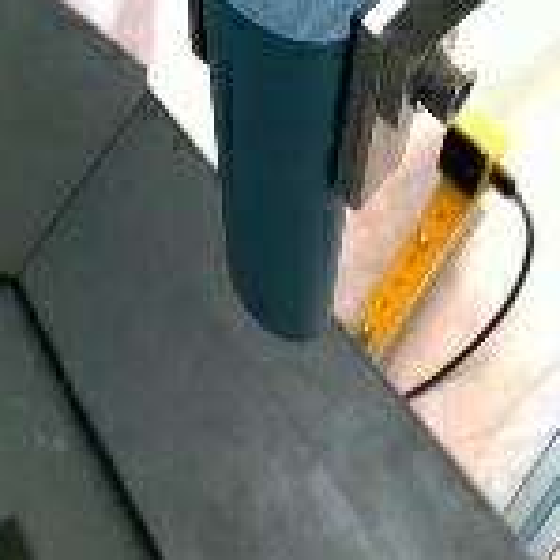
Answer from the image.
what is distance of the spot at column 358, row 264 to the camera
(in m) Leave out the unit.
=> 0.594
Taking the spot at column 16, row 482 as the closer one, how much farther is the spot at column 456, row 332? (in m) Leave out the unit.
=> 0.202
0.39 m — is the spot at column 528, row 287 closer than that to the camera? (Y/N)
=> N
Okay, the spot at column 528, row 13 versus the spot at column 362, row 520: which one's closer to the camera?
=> spot at column 362, row 520
